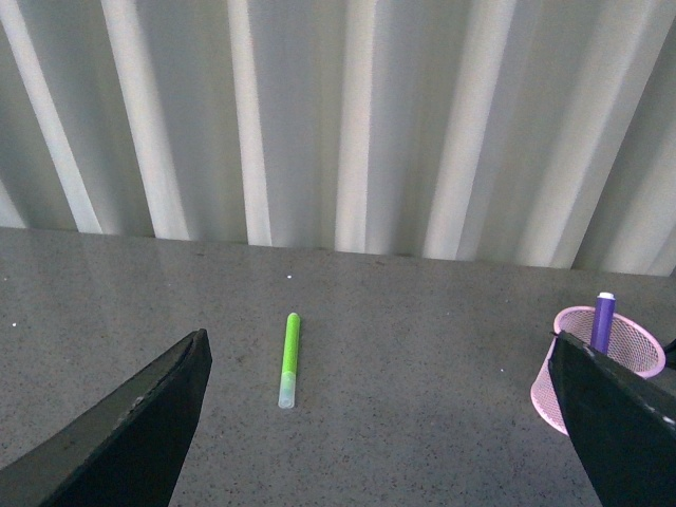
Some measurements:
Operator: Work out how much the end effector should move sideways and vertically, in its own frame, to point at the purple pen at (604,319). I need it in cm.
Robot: 24.5 to the right / 17.8 down
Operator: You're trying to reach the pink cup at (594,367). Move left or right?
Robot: right
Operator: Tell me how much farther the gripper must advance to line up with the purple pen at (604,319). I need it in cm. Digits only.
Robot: 23.7
